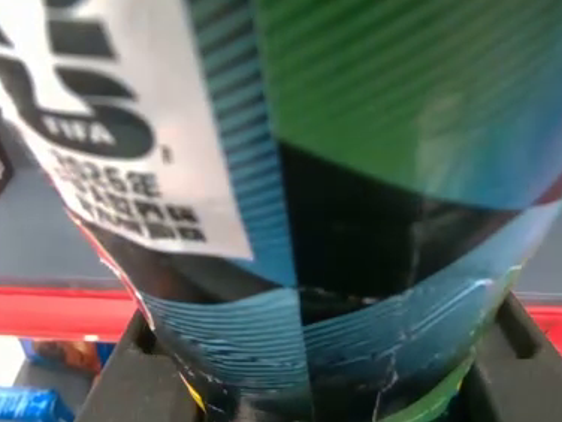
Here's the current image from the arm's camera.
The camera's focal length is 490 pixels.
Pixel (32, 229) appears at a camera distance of 0.391 meters.
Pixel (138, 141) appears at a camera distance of 0.038 meters.
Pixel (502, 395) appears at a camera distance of 0.072 meters.
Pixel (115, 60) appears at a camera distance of 0.033 meters.
